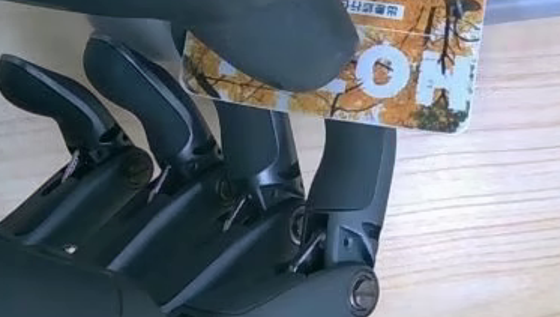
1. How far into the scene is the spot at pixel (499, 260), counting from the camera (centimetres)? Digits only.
20.6
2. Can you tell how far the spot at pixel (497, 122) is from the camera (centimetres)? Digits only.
19.3
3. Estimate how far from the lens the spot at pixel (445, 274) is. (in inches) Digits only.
8.2
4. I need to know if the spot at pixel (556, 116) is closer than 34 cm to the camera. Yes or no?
Yes
